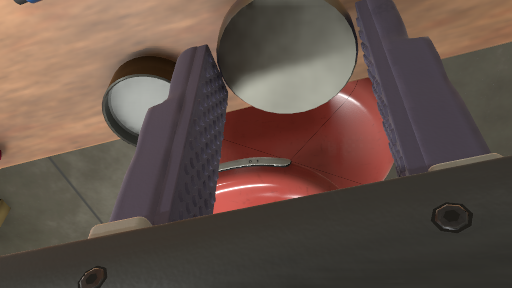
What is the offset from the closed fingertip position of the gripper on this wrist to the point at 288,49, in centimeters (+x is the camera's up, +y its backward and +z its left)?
(-0.1, 0.7, 0.0)

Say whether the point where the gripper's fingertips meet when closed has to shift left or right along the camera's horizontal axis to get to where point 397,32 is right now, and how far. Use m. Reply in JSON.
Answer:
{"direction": "right", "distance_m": 0.026}

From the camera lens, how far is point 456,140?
8.4cm

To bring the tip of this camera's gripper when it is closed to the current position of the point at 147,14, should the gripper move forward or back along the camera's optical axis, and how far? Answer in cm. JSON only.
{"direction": "forward", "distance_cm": 3.3}

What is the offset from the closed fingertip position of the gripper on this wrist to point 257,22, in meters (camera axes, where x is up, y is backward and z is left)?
(0.006, 0.012, 0.009)

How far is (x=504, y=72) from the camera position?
1051 millimetres

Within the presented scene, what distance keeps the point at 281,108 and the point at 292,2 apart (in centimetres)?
3.7

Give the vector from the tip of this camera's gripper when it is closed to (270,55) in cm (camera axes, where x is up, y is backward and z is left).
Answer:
(-0.3, 0.6, 0.5)

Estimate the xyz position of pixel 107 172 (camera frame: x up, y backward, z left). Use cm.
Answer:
(-7.8, -128.9, 40.7)

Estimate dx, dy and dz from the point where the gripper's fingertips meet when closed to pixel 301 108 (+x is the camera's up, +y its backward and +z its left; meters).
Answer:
(-0.018, -0.007, -0.005)

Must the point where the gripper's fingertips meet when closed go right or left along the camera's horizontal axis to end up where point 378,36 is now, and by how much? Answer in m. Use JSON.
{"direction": "right", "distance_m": 0.021}

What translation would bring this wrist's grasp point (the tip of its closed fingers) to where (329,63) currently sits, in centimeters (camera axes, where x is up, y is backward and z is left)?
(-0.5, 0.4, -1.3)

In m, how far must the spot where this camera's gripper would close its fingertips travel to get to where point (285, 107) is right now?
0.019

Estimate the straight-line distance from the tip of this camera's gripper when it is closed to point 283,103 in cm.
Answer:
1.7

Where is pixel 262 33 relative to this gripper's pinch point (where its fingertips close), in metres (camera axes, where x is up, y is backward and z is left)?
(0.003, 0.010, 0.008)

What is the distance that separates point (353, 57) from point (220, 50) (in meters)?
0.041

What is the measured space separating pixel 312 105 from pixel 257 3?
3.9cm

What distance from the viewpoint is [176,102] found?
125 millimetres

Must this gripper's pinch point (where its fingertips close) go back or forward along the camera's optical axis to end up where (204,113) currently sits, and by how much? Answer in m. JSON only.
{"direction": "back", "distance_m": 0.021}

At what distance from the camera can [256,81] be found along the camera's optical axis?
0.150 metres
